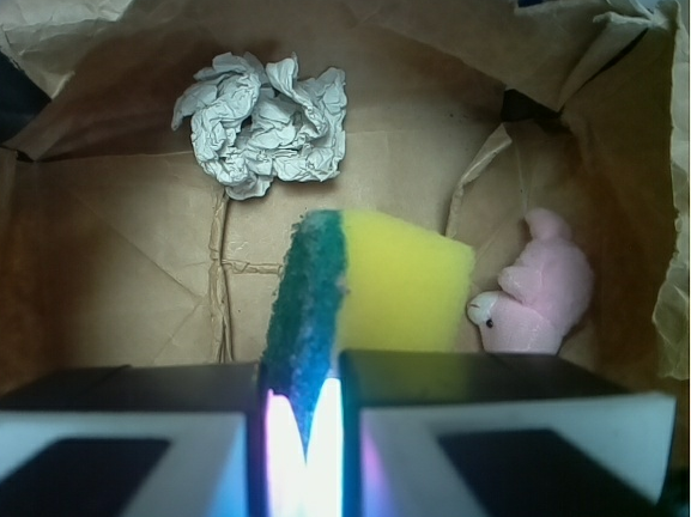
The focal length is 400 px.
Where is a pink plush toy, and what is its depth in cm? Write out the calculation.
Location: (541, 285)
Opposite edges: (503, 270), (579, 320)
Size in the image = sqrt((579 - 503)^2 + (320 - 270)^2) = 91 px
Physical size: about 4.2 cm
Distance from the camera = focal length * physical size / size in the image = 400 * 4.2 / 91 = 18.5 cm
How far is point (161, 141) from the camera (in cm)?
18.9
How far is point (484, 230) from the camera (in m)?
0.194
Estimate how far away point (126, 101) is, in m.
0.176
